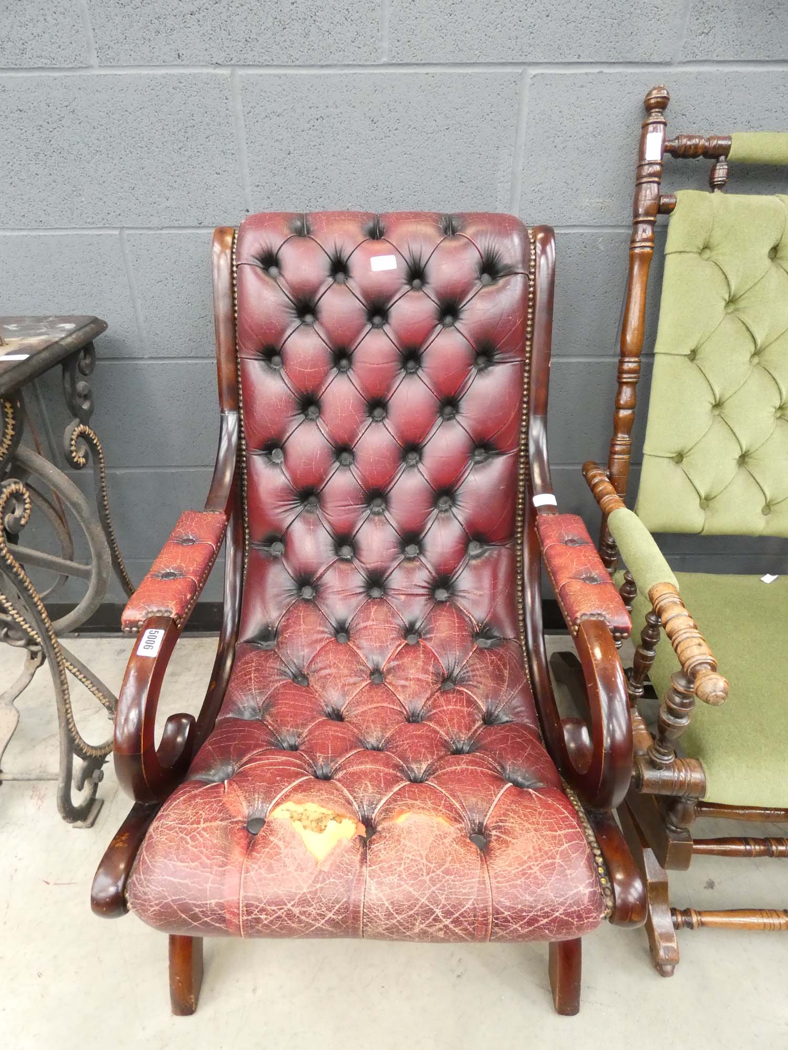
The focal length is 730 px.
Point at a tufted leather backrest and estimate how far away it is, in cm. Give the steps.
Position in the image: (380, 423)
Edge pixels: (380, 215), (380, 656)
Apparent span = 656 − 215 = 441 px
True span ≈ 61.1 cm
Depth = focal length × true span ÷ apparent span = 730 × 61.1 ÷ 441 = 101.1 cm
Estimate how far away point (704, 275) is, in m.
1.024
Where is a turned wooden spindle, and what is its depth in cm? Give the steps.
Position in the image: (636, 299)
Edge pixels: (607, 568), (657, 89)
Apparent span = √((657 − 607)² + (568 − 89)²) = 482 px
True span ≈ 70.0 cm
Depth = focal length × true span ÷ apparent span = 730 × 70.0 ÷ 482 = 106.0 cm
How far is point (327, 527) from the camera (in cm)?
103.7
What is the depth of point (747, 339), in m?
1.050
